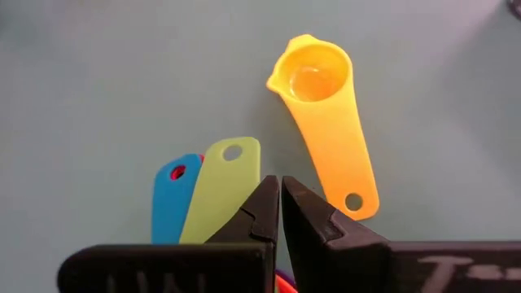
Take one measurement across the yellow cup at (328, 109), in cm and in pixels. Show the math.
Real size ≈ 12.7 cm
Edge pixels: (291, 40), (379, 205)
Size in pixels = √((379 - 291)² + (205 - 40)²) = 187 px
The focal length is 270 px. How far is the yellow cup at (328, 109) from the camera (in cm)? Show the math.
Distance from the camera = focal length × real size / size in pixels = 270 × 12.7 / 187 = 18.3 cm
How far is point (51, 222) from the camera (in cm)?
21.1
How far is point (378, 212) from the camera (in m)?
0.161
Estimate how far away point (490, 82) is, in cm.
17.6
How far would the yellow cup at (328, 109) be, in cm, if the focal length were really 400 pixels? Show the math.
Distance from the camera = focal length × real size / size in pixels = 400 × 12.7 / 187 = 27.2 cm
